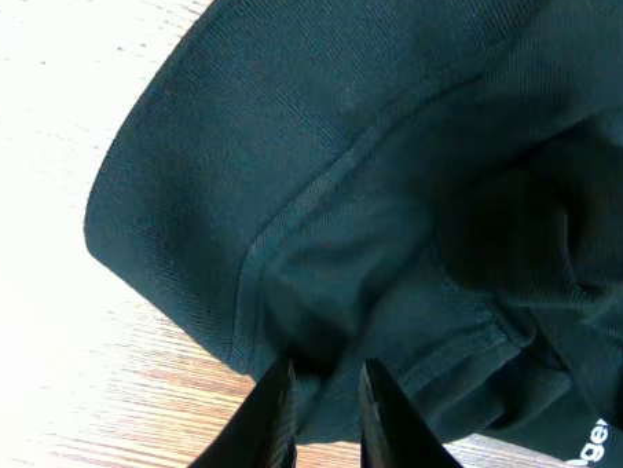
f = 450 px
(1) Could you tell me the side and height adjustment to line the gripper up with the small white logo, in millimeters? Count left and down as positive.
Solution: -109, 80
(2) Along the approach direction, how far must the gripper still advance to reach the small white logo, in millimeters?
Solution: 52
